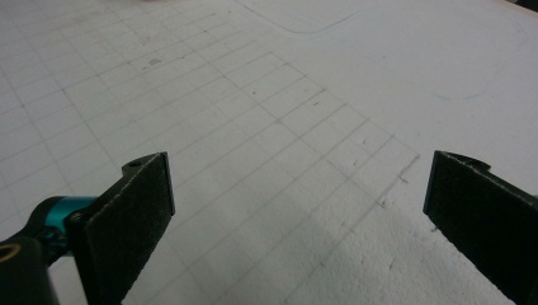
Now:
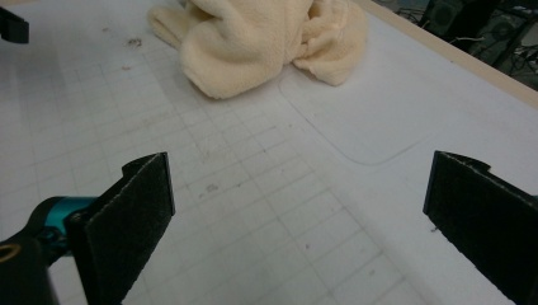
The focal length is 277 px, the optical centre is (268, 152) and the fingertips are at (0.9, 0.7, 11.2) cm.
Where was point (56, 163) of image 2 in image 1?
out of view
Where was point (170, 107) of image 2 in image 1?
[102, 6]
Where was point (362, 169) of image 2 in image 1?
[301, 36]
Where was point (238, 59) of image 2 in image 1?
out of view
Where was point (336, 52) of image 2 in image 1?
out of view
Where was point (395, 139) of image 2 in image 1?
[330, 14]
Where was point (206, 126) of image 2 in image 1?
[143, 18]
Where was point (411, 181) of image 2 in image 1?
[348, 41]
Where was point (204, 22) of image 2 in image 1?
out of view
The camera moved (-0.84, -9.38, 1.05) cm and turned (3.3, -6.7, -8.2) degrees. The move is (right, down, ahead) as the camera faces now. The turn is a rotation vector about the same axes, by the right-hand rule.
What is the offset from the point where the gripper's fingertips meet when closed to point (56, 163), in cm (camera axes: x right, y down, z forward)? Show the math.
Same point in image 1: out of view, so can't triangulate
Depth ≈ 21.9 cm
Right of the camera ≈ -17.0 cm
Down from the camera ≈ 0.9 cm
Offset = (right, down, depth) - fingertips = (-17.0, 0.9, 21.9) - (0.9, 0.7, 11.2) = (-17.9, 0.2, 10.7) cm
Between the fingers? no
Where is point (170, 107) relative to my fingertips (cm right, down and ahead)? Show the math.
Same point in image 1: (102, 6)
Lens distortion: small
Corrected for the turn = (102, 6) rotated by (-3.3, 6.7, 8.2) degrees = (166, 15)
Disparity in y = 15 - 107 = -92 px
Pixels from centre = 15 - 152 = -137 px
Depth = (focal length * move down - pixels from centre * move ahead) / disparity = (277 * (-9.38) - (-137) * 1.05) / (-92) = (-2598.26 - (-143.85)) / (-92) = -2454.41 / (-92) = 26.7 cm
Right of the camera = (x - centre x) * depth / focal length = (170 - 268) * 26.7 / 277 = -9.4 cm
Down from the camera = (y - centre y) * depth / focal length = (107 - 152) * 26.7 / 277 = -4.3 cm
Offset = (right, down, depth) - fingertips = (-9.4, -4.3, 26.7) - (0.9, 0.7, 11.2) = (-10.3, -5.0, 15.5) cm
Between the fingers? no
